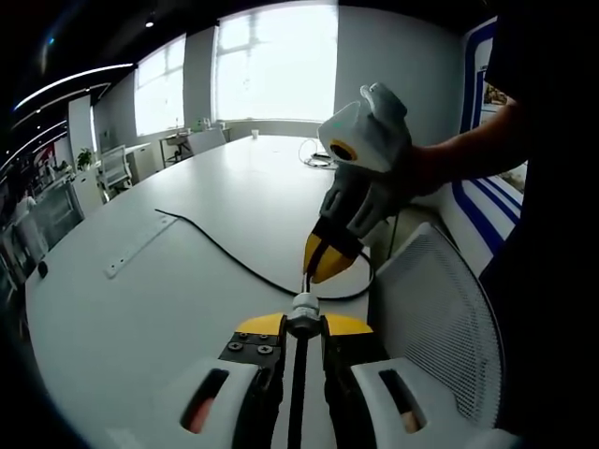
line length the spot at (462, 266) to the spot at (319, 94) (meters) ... 2.42
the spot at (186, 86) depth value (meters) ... 2.18
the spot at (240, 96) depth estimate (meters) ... 2.21
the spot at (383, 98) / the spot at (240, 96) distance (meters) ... 2.84
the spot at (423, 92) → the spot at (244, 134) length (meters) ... 2.36
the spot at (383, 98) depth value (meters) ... 0.13
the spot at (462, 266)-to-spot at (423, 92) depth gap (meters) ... 1.30
